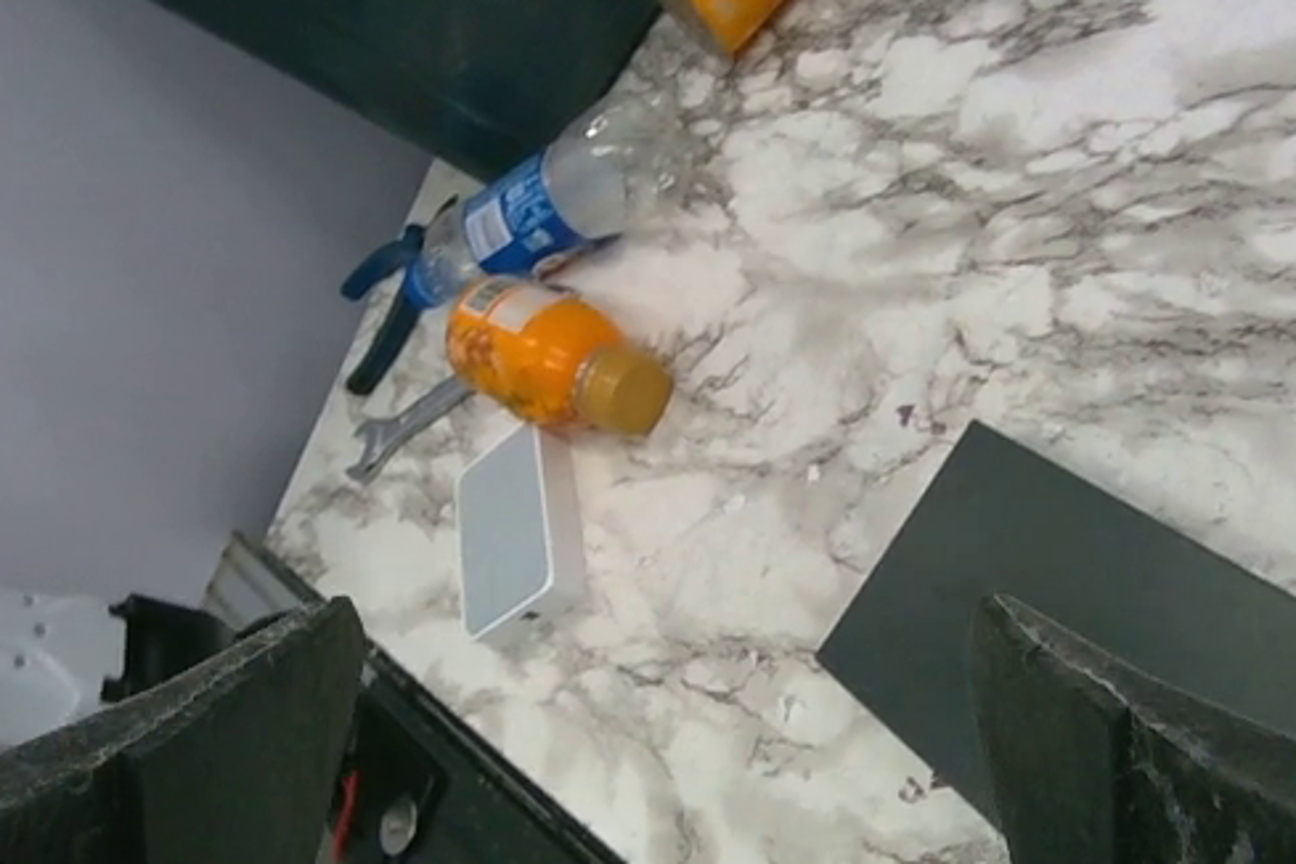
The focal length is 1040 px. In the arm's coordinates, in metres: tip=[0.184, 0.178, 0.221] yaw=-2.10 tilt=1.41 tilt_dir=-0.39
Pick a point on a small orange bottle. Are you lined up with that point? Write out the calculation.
Small orange bottle: at (528, 345)
Where the gripper would land if it went straight down: (1187, 817)
Error right in the picture ~ -0.229 m
Error up in the picture ~ 0.238 m
Picture right, in the arm's axes = (cos(yaw), sin(yaw)) = (cos(-2.10), sin(-2.10)) = (-0.505, -0.863)
Picture up, in the arm's axes = (-sin(yaw), cos(yaw)) = (0.863, -0.505)
Move = error right * picture right + error up * picture up = -0.229 * (-0.505, -0.863) + 0.238 * (0.863, -0.505) = (0.321, 0.077) m
New position = tip + move = (0.184, 0.178) + (0.321, 0.077) = (0.505, 0.255) m
Length of the move = sqrt(0.321**2 + 0.077**2) = 0.330 m
Lined up (within 0.02 m)? 0.330 >= 0.02, so no
